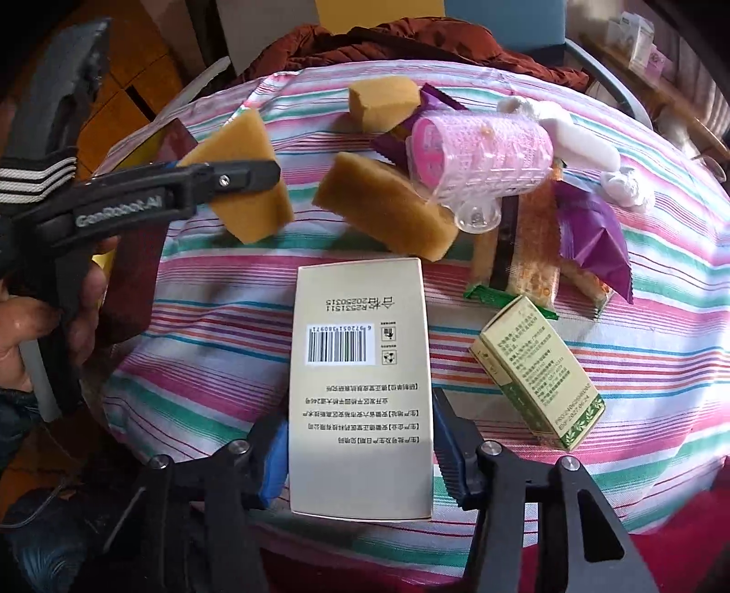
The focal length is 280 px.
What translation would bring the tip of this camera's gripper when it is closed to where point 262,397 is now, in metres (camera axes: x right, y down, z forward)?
(-0.059, 0.008, 0.019)

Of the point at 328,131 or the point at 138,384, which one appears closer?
the point at 138,384

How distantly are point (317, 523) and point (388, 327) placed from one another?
117mm

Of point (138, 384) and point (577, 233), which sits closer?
point (577, 233)

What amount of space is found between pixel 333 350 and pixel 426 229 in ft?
0.211

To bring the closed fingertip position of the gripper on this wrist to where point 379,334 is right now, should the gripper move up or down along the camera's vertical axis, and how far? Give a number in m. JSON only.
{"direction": "up", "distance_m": 0.031}

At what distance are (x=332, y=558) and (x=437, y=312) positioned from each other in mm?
155

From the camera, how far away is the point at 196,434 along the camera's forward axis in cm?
14.8

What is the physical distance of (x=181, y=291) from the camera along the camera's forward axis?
18.7 cm

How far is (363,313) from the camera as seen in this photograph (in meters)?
0.103

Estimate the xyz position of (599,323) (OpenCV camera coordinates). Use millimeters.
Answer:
(149, 3, 131)

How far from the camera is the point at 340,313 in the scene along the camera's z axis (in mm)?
104

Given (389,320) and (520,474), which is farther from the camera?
(389,320)

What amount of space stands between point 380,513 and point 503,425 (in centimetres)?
8.2

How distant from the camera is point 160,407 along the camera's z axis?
0.159 meters

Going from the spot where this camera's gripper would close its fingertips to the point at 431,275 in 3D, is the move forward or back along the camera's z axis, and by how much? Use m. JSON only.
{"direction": "forward", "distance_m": 0.029}

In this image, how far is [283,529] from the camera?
125mm

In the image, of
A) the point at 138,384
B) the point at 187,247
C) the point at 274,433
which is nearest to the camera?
the point at 274,433

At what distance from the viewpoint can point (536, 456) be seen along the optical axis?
11.5 centimetres

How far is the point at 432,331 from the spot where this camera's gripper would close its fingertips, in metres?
0.050

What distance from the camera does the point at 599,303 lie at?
127mm

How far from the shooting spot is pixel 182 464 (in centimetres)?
6.6

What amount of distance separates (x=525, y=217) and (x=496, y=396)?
0.319 ft

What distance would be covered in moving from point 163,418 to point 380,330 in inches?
6.86

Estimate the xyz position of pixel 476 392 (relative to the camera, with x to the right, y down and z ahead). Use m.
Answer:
(0.058, 0.037, 0.134)

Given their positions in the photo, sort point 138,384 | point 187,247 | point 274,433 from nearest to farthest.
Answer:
point 274,433 → point 138,384 → point 187,247

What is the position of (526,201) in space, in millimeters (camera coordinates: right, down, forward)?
(90, -65, 126)
